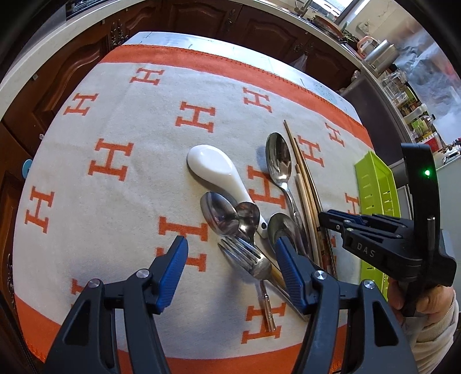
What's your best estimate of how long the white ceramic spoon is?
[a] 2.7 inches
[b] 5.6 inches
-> a
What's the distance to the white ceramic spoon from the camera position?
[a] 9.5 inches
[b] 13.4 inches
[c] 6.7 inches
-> c
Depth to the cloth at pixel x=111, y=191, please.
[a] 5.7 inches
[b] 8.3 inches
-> a
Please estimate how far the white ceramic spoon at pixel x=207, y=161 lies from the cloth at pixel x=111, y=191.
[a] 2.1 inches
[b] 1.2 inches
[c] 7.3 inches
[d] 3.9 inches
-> d
